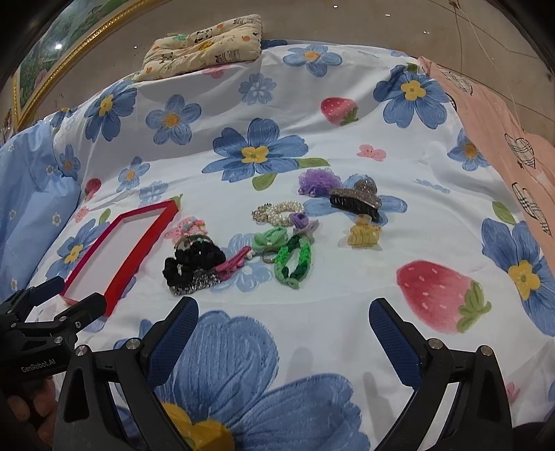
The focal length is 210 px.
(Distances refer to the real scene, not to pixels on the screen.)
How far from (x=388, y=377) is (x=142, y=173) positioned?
29.79 inches

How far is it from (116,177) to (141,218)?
313 mm

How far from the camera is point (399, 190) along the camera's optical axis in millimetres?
358

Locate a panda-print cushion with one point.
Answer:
(204, 38)

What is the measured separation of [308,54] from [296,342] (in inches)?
28.91

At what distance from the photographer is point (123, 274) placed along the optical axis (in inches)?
10.48

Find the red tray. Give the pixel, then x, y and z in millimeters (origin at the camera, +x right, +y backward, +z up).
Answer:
[138,256], at (-246, -307, -33)

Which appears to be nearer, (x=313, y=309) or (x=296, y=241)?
(x=313, y=309)

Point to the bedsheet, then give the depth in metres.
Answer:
[347, 312], 0.187 metres

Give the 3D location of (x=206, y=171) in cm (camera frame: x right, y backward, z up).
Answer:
(-20.5, -53.4, 17.8)

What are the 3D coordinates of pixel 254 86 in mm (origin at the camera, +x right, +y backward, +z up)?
(-82, -519, 454)

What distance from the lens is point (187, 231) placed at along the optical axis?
35.7 centimetres

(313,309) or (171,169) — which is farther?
(171,169)

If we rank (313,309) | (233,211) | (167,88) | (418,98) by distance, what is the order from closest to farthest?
(313,309) → (233,211) → (418,98) → (167,88)

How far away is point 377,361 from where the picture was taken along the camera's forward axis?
0.469 feet

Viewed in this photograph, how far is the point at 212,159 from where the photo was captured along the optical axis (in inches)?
22.33

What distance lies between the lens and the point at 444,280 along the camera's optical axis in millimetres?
191

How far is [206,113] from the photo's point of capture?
1.763 feet

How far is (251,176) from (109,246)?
0.385 metres

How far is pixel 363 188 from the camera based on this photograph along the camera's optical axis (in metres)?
0.316
